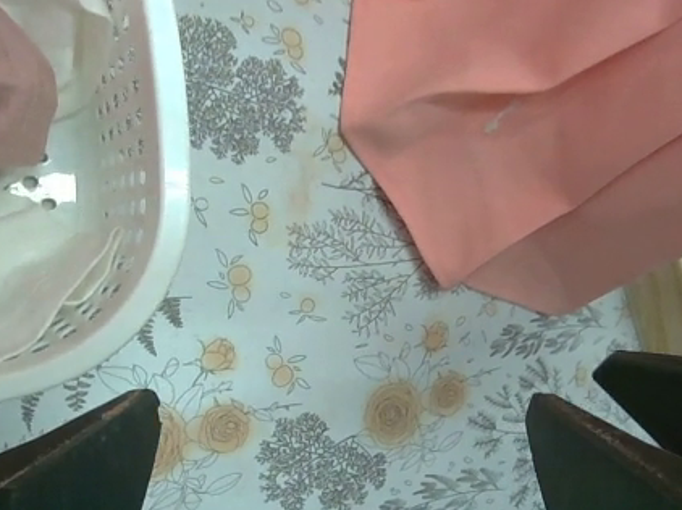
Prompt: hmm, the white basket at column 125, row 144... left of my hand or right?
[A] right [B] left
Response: [B]

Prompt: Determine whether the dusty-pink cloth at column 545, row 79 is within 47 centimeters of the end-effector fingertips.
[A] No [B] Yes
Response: [B]

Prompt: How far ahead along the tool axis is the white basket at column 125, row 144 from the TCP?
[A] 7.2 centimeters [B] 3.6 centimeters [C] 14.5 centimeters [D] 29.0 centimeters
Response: [C]

